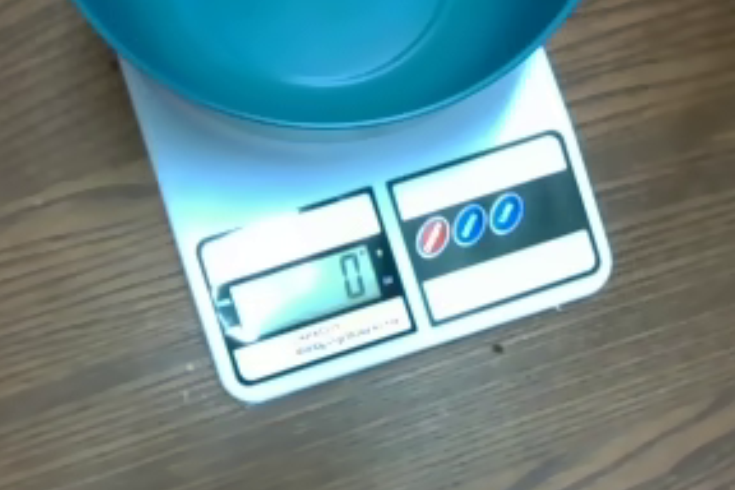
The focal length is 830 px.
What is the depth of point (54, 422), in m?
0.313
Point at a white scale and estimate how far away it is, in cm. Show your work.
Location: (381, 238)
Opposite edges: (177, 240), (570, 119)
Size in the image = √((570 − 177)² + (240 − 119)²) = 411 px
Real size ≈ 15.1 cm
Depth = focal length × real size ÷ size in the image = 830 × 15.1 ÷ 411 = 30.5 cm
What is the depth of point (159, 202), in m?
0.322
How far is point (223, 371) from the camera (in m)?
0.301
